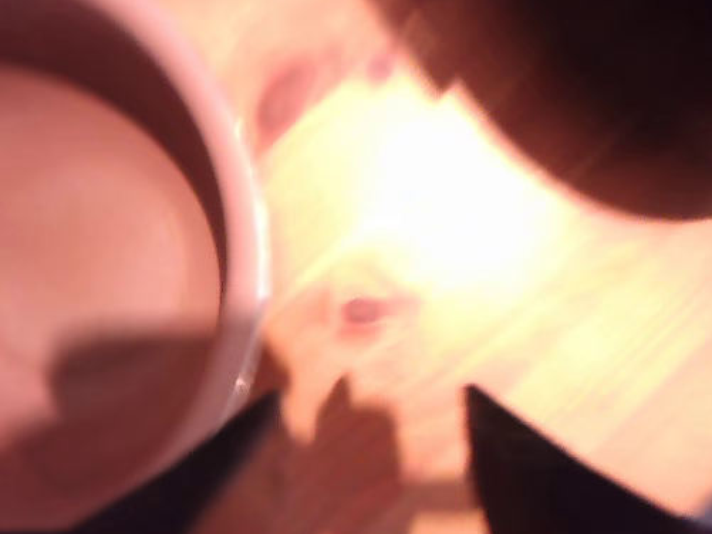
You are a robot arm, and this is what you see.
Which is further off, the point at column 525, row 327 or the point at column 510, row 426? Answer: For the point at column 525, row 327 versus the point at column 510, row 426, the deeper object is the point at column 525, row 327.
Would you say the point at column 600, row 493 is behind the point at column 489, row 138, depth-wise, from the camera's view? (Y/N) Answer: N
Work out how far the spot at column 44, row 273 is from the camera's viewpoint. A rough figure will do. Answer: The spot at column 44, row 273 is at a depth of 0.20 m.
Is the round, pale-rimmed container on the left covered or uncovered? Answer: Uncovered, open at the top
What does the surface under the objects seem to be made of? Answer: It seems to be made of light wood with visible grain and knots.
What's the z-distance of the point at column 427, row 191 from the camera? A rough figure will do. Answer: The point at column 427, row 191 lies at roughly 0.22 m from the camera.
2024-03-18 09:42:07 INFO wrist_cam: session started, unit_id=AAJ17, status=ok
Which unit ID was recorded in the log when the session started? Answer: The log recorded the unit ID as AAJ17.
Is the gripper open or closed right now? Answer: It's open.
